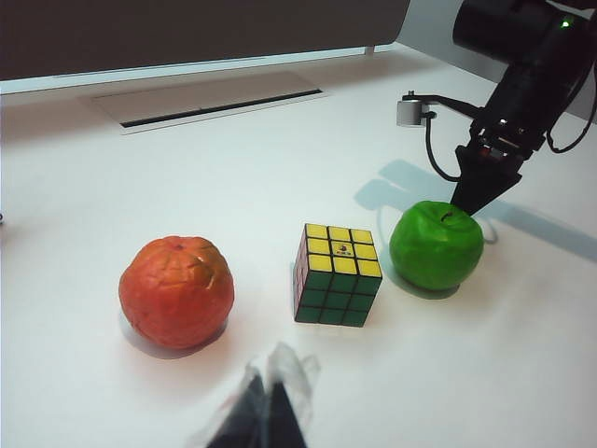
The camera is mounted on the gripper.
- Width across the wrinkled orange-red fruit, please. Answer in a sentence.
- The true width of the wrinkled orange-red fruit is 7.2 cm.
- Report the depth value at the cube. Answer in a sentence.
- In camera coordinates, the cube has a depth of 31.2 cm.
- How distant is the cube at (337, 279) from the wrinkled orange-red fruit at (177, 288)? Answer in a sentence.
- The actual distance between the wrinkled orange-red fruit at (177, 288) and the cube at (337, 279) is close to 11.4 cm.
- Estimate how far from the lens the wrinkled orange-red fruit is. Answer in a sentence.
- Looking through the camera, the wrinkled orange-red fruit is about 26.0 cm away.
